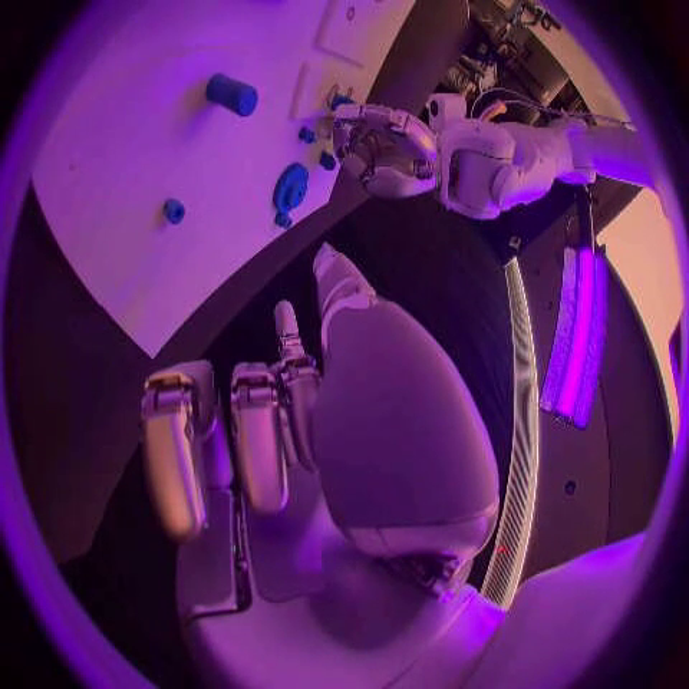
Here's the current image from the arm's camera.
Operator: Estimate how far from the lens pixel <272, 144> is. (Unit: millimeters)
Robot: 156 millimeters
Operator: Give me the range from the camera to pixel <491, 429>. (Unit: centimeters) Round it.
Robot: 96 centimeters
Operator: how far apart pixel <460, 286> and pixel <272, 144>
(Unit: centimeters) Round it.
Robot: 148 centimeters
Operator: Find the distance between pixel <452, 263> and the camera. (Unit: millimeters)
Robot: 1321 millimeters
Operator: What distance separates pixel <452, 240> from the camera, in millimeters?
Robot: 1451 millimeters
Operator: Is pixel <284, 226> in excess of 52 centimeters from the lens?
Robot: Nope
